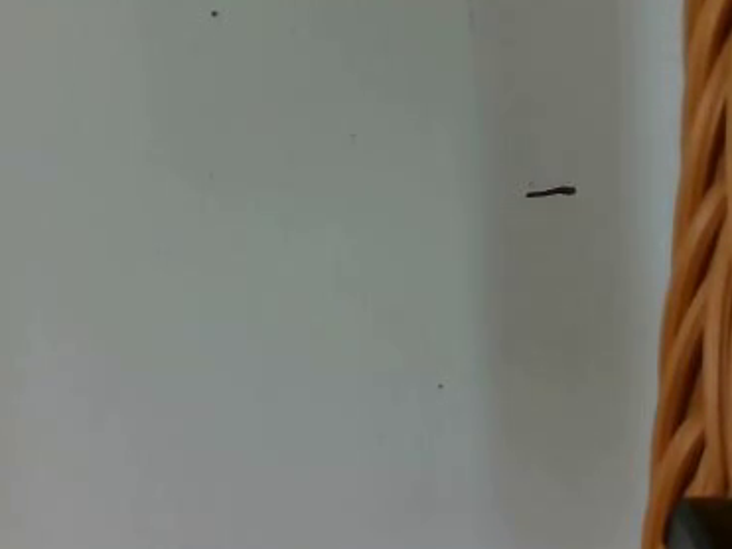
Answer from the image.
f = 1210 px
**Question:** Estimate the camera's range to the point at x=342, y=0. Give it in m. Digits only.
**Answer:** 0.271

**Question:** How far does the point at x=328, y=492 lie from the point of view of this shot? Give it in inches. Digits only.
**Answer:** 11.4

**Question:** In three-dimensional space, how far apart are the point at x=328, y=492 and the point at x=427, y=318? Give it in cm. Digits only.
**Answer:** 4.8

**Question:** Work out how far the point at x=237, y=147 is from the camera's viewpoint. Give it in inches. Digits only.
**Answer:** 10.5

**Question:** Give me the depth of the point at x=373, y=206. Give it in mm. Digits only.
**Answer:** 283

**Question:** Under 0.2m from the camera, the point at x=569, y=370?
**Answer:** No.

